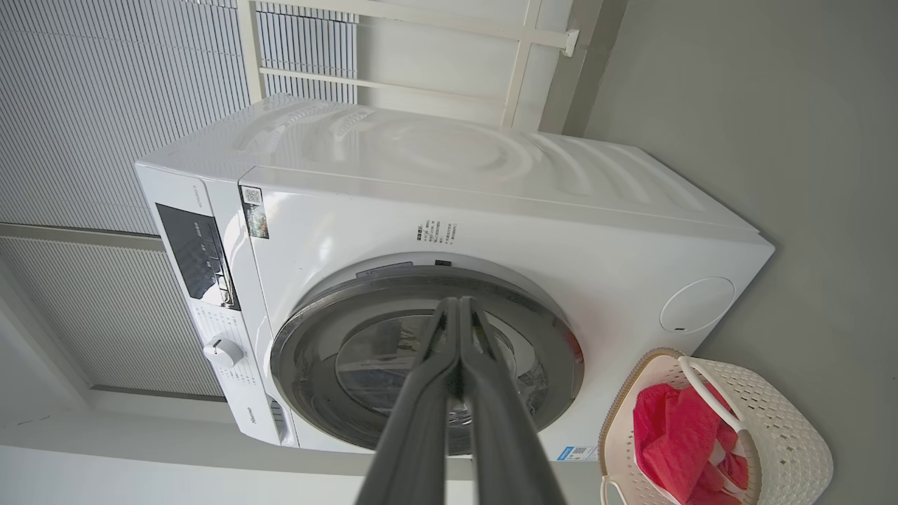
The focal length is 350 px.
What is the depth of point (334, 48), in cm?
111.0
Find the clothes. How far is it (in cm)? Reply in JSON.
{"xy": [673, 442], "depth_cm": 43.2}
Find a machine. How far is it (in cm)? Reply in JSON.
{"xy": [491, 210], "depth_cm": 42.4}
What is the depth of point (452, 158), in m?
0.546
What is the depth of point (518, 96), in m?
1.147
